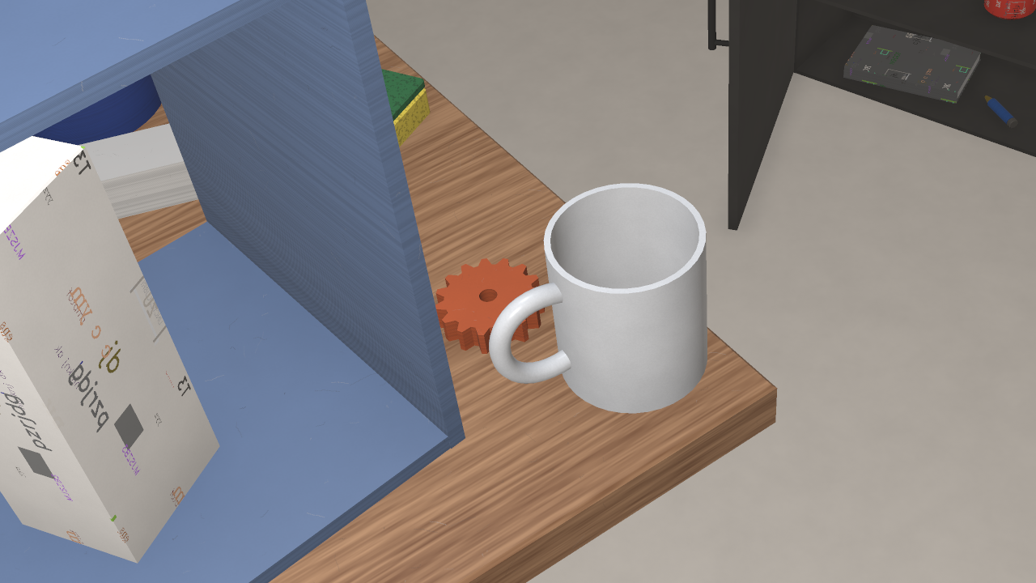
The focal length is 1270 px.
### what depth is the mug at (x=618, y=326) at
Approximately 56.4 cm.

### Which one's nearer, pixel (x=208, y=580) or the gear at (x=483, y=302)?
Pixel (x=208, y=580).

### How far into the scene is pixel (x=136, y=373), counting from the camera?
Approximately 53.6 cm.

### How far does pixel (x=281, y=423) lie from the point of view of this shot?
Approximately 61.4 cm.

